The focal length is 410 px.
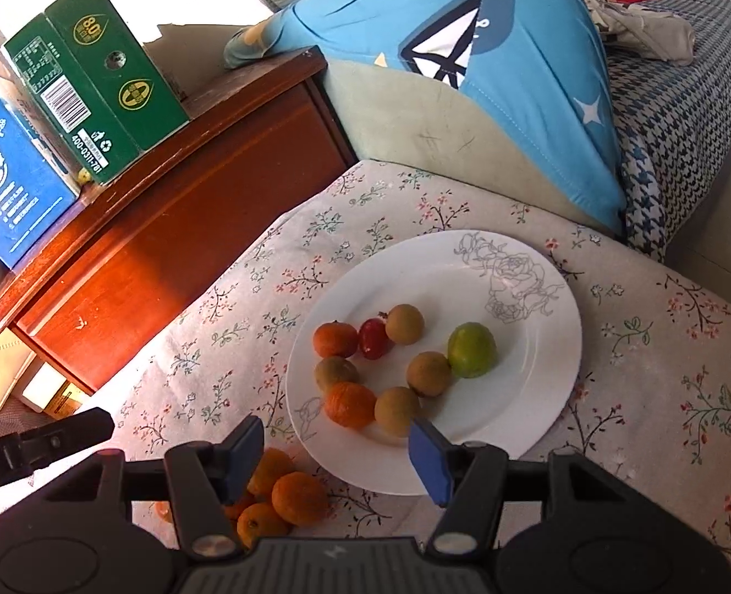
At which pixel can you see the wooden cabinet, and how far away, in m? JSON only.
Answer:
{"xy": [164, 224], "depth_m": 0.401}

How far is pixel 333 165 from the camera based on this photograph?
0.493 m

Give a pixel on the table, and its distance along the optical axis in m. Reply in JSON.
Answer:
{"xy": [670, 356], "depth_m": 0.194}

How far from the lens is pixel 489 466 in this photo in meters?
0.080

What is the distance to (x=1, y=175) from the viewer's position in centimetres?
32.6

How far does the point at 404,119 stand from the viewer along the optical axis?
0.380 metres

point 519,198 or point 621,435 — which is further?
point 519,198

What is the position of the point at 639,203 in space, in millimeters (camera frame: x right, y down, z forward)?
(247, -88, 302)

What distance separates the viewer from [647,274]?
232 mm

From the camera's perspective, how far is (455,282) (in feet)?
0.979

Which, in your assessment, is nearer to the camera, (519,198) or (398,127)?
(519,198)

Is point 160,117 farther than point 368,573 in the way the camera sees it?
Yes

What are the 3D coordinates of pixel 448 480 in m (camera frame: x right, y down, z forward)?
(0.020, 0.043, 0.088)

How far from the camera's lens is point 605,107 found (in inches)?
9.14

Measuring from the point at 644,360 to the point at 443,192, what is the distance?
23.5 centimetres

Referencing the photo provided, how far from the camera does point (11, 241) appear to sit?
0.364 m

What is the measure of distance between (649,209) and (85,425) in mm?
451

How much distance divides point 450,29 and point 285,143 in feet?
0.826

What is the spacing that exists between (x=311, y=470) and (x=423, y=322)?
0.403ft
